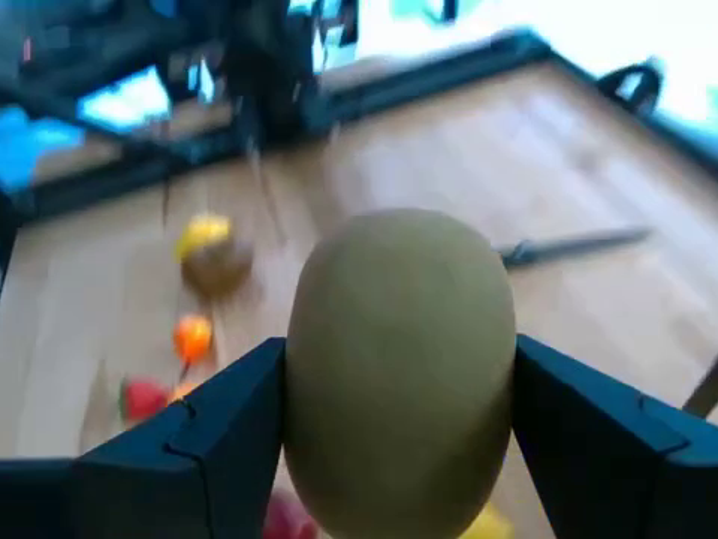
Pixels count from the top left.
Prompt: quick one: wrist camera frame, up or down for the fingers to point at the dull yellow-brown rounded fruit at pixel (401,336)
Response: up

